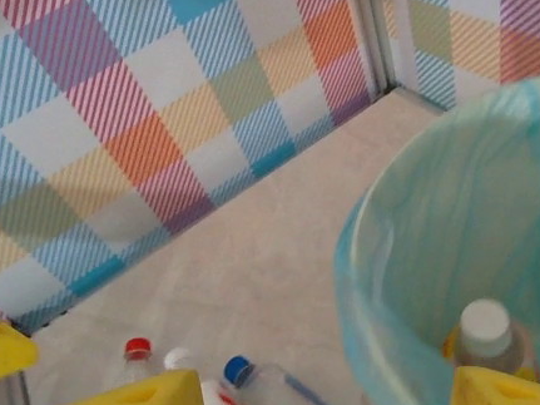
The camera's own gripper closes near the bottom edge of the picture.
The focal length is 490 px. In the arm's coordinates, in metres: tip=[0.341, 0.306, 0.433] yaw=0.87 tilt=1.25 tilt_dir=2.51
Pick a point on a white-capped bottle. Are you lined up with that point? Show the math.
White-capped bottle: pixel (488, 339)
Going straight down, the gripper lands: below the image
Offset right in the image ≈ 0.059 m
Offset up in the image ≈ 0.116 m
Image right, in the arm's axes = (cos(yaw), sin(yaw)) = (cos(0.87), sin(0.87)) = (0.645, 0.764)
Image up, in the arm's axes = (-sin(yaw), cos(yaw)) = (-0.764, 0.645)
Move = offset right × image right + offset up × image up = 0.059 × (0.645, 0.764) + 0.116 × (-0.764, 0.645) = (-0.051, 0.120) m
Goal = tip + move = (0.341, 0.306) + (-0.051, 0.120) = (0.290, 0.426) m
Distance to move = √((-0.051)² + 0.120²) = 0.130 m
Lined up (within 0.02 m)? 0.130 ≥ 0.02, so no
